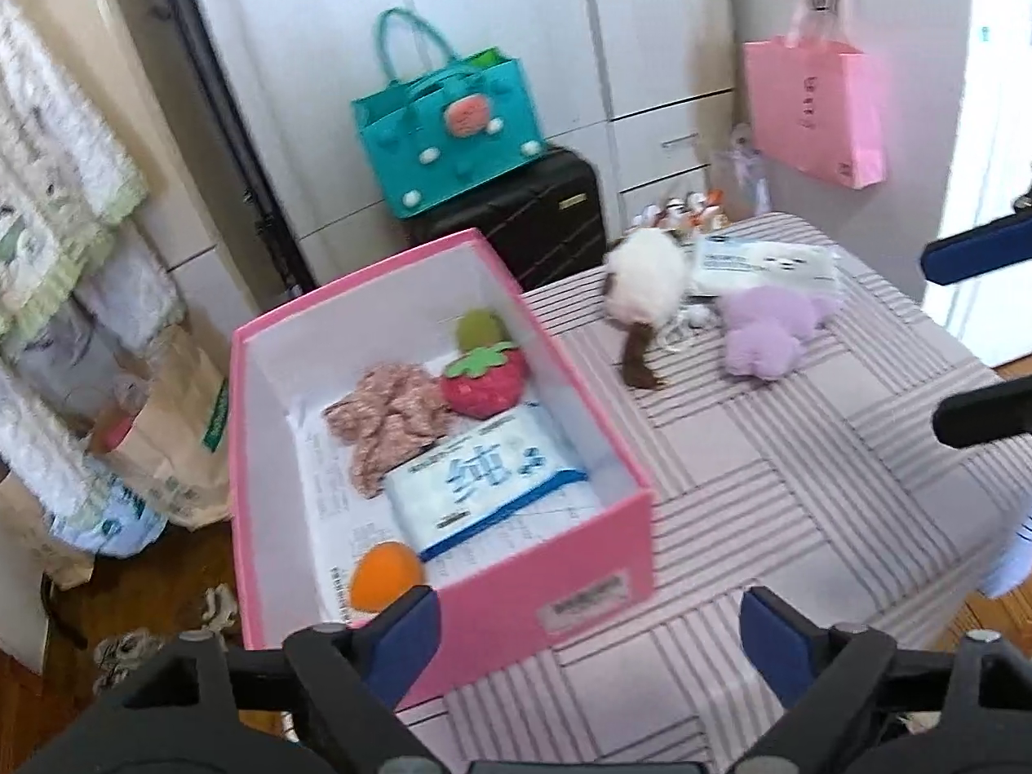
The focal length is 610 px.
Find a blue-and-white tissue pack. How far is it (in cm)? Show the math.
Pixel: (488, 472)
Opposite edges: (397, 520), (557, 437)
Size in pixels = √((557 - 397)² + (520 - 437)²) = 180 px
Physical size ≈ 12.2 cm
Depth = focal length × physical size / size in pixels = 610 × 12.2 / 180 = 41.3 cm
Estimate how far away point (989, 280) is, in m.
1.000
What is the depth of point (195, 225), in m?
0.999
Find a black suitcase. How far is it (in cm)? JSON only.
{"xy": [542, 214], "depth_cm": 102.0}
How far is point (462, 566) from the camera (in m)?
0.378
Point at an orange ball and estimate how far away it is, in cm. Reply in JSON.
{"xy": [387, 568], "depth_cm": 34.3}
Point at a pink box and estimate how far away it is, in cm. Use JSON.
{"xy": [297, 358], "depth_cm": 44.5}
